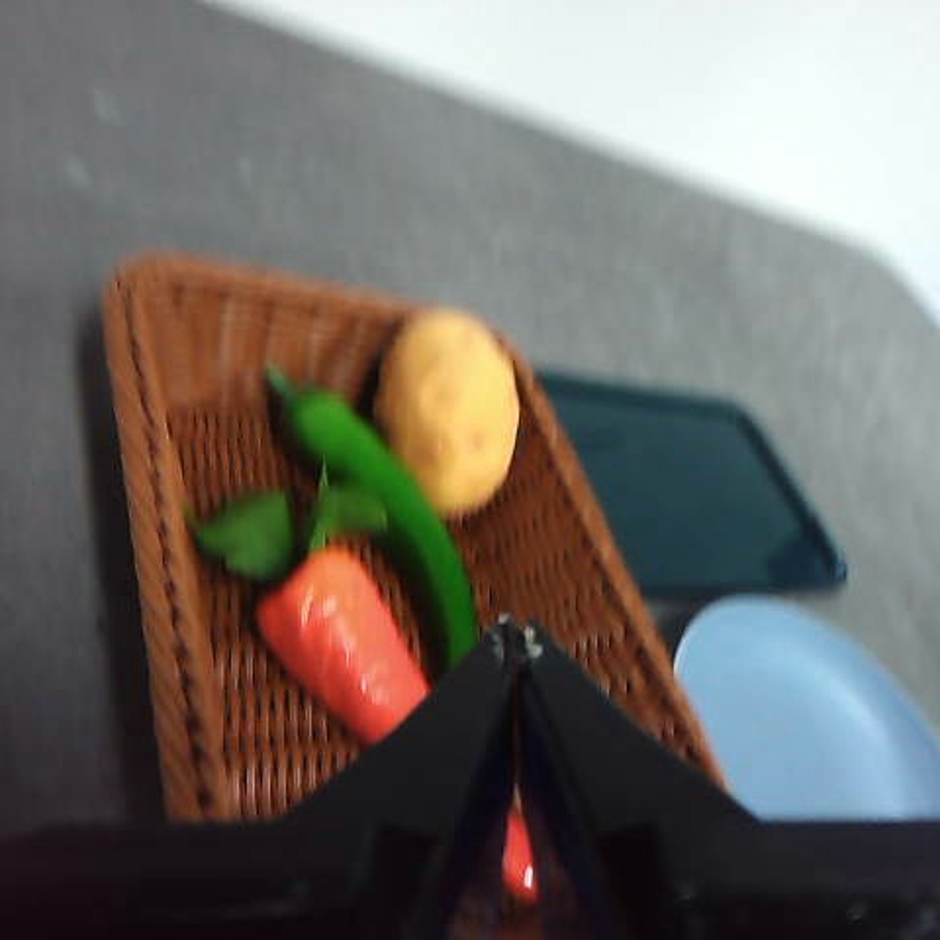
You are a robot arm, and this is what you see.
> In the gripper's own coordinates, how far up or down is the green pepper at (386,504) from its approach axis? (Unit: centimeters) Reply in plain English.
In the gripper's own frame, the vertical correction needed to align with the green pepper at (386,504) is 6.9 cm down.
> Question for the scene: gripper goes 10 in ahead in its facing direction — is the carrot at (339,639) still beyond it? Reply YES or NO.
NO
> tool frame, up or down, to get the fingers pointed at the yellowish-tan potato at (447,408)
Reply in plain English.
To aim directly at the yellowish-tan potato at (447,408), the end effector must shift, in its own frame, down.
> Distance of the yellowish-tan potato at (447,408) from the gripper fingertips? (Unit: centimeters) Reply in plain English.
Measured from the fingertips, the yellowish-tan potato at (447,408) is 25.9 cm away.
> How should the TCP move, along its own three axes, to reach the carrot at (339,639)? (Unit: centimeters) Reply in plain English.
The hand-frame displacement from the fingertips to the carrot at (339,639) is 6.1 cm left, 9.0 cm down and 16.0 cm forward.
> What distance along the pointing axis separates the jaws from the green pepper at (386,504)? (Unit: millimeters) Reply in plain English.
Moving straight along its axis, the tool tip reaches the level of the green pepper at (386,504) after 232 mm.
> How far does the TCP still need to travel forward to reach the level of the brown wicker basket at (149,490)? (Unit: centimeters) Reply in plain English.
Moving straight along its axis, the tool tip reaches the level of the brown wicker basket at (149,490) after 15.9 cm.
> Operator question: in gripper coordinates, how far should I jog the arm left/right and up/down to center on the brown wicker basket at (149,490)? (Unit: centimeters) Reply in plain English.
To line the gripper up with the brown wicker basket at (149,490) in its own frame, it should move 11.7 cm left and 3.4 cm down.
